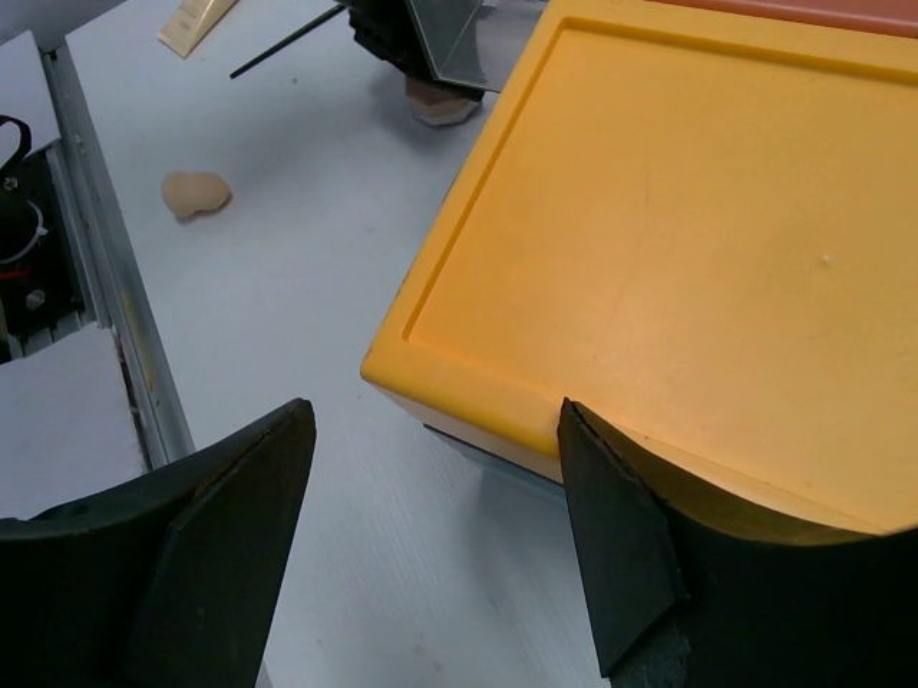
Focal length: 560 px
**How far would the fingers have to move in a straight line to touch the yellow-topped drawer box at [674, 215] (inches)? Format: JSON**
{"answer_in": 3.7}

